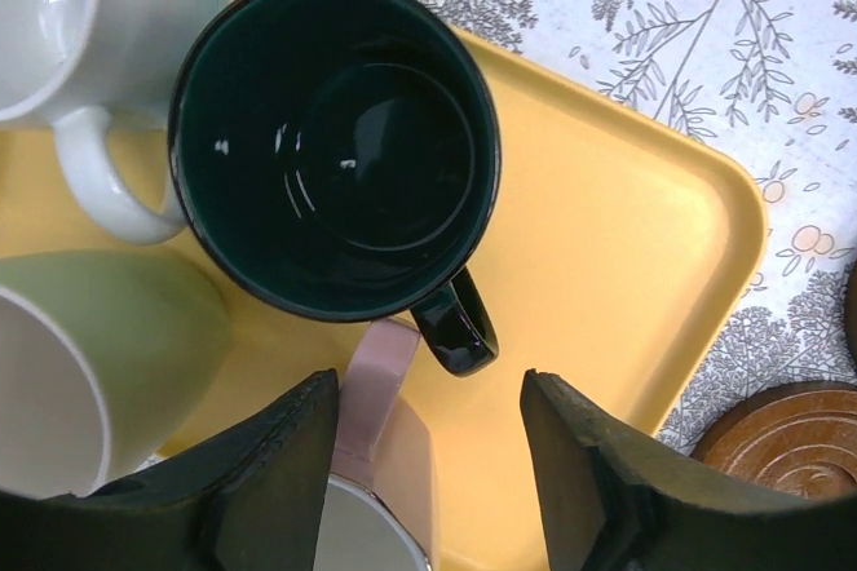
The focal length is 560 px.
Operator: A tool is carried from the dark green cup at <336, 141> straight over to the white cup at <3, 52>. Does it head left or right in the picture?
A: left B: right
Robot: A
Operator: In the camera's image, would moving the dark green cup at <336, 141> straight to the left head it toward the white cup at <3, 52>?
A: no B: yes
Robot: B
Operator: Hit the yellow tray at <621, 257> from its right side, as seen in the image: would it move toward the picture's middle?
A: no B: yes
Robot: B
